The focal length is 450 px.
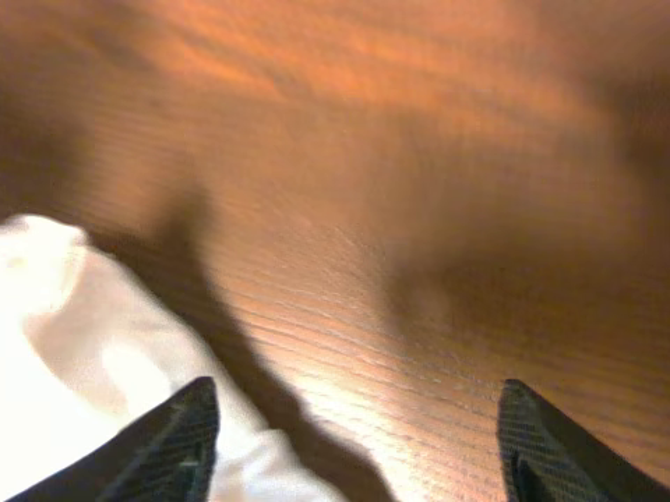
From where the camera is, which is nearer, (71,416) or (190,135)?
(71,416)

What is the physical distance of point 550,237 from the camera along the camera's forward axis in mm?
153

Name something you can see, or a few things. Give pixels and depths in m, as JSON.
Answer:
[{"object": "white cloth", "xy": [42, 363], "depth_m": 0.167}]

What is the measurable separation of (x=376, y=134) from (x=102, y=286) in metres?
0.121

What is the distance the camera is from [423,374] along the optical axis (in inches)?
6.14

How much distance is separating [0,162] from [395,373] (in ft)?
0.674

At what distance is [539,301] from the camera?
0.493ft

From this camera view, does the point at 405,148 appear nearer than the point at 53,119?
Yes

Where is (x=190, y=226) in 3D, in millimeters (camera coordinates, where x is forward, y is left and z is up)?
(188, 59, 10)

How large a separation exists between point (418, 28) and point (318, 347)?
13.0cm

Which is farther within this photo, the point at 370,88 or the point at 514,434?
the point at 370,88

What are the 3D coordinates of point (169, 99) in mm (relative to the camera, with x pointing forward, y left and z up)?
(201, 72, 66)

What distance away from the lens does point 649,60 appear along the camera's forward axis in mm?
154

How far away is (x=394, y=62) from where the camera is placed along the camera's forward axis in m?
0.178

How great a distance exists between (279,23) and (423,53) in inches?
2.52

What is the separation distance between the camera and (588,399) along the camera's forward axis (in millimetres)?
142

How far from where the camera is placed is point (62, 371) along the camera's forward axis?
167 millimetres

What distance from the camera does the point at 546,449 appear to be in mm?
71
